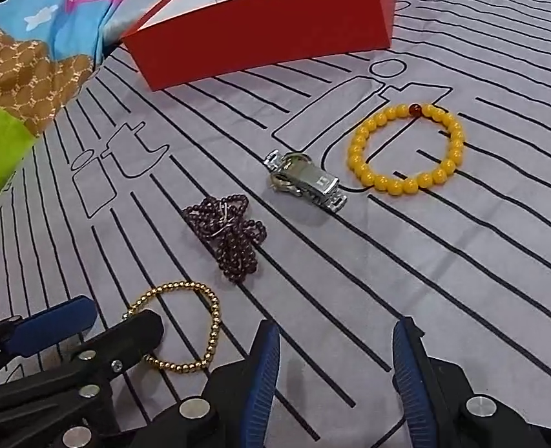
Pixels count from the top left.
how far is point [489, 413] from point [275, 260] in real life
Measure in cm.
13.1 cm
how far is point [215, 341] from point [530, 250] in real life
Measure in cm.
14.1 cm
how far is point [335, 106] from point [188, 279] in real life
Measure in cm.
13.6 cm
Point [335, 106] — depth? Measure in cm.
24.2 cm
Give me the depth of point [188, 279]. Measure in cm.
20.0 cm
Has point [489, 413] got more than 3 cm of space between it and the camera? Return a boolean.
True
